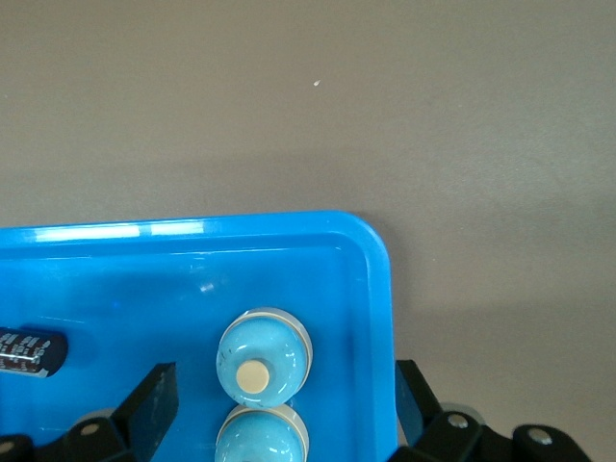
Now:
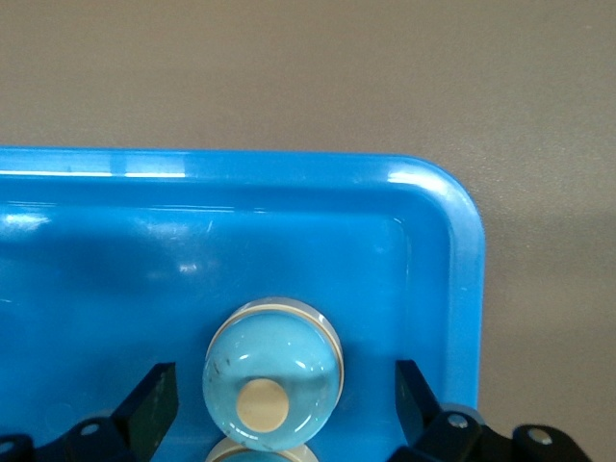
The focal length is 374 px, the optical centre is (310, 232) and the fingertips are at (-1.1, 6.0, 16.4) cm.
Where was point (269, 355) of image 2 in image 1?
[256, 345]
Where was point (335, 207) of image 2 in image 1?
[295, 243]
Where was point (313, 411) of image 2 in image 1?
[288, 378]
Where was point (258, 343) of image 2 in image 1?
[249, 338]
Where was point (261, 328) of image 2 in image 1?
[250, 329]
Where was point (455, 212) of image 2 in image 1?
[368, 245]
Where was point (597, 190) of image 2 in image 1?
[477, 217]
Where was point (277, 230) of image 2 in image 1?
[260, 261]
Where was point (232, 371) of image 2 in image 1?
[233, 357]
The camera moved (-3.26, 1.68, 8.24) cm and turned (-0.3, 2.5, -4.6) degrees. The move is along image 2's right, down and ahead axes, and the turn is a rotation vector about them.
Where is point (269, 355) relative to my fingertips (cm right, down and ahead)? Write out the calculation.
Same point in image 1: (256, 345)
Lens distortion: small
Without the rotation = (256, 345) rotated by (0.3, -2.5, 4.6) degrees = (230, 338)
Disparity in x = 230 − 269 = -39 px
Pixels from centre = 230 − 310 = -80 px
Depth = (focal length × move right − pixels from centre × move ahead) ÷ disparity = (374 × (-3.26) − (-80) × 8.24) ÷ (-39) = (-1219.24 − (-659.2)) ÷ (-39) = -560.04 ÷ (-39) = 14.4 cm
Right of the camera = (x − centre x) × depth ÷ focal length = (269 − 310) × 14.4 ÷ 374 = -1.6 cm
Down from the camera = (y − centre y) × depth ÷ focal length = (355 − 232) × 14.4 ÷ 374 = 4.7 cm
Offset = (right, down, depth) − fingertips = (-1.6, 4.7, 14.4) − (-1.1, 6.0, 16.4) = (-0.5, -1.3, -2.0) cm
If I closed now, would that point be between the fingertips? maybe
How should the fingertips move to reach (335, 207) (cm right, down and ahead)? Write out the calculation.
Same point in image 1: (295, 243)
Lens distortion: small
Without the rotation = (295, 243) rotated by (0.3, -2.5, 4.6) degrees = (278, 239)
Disparity in x = 278 − 335 = -57 px
Pixels from centre = 278 − 310 = -32 px
Depth = (focal length × move right − pixels from centre × move ahead) ÷ disparity = (374 × (-3.26) − (-32) × 8.24) ÷ (-57) = (-1219.24 − (-263.68)) ÷ (-57) = -955.56 ÷ (-57) = 16.8 cm
Right of the camera = (x − centre x) × depth ÷ focal length = (335 − 310) × 16.8 ÷ 374 = 1.1 cm
Down from the camera = (y − centre y) × depth ÷ focal length = (207 − 232) × 16.8 ÷ 374 = -1.1 cm
Offset = (right, down, depth) − fingertips = (1.1, -1.1, 16.8) − (-1.1, 6.0, 16.4) = (2.2, -7.1, 0.4) cm
If I closed now, would that point be between the fingertips? no
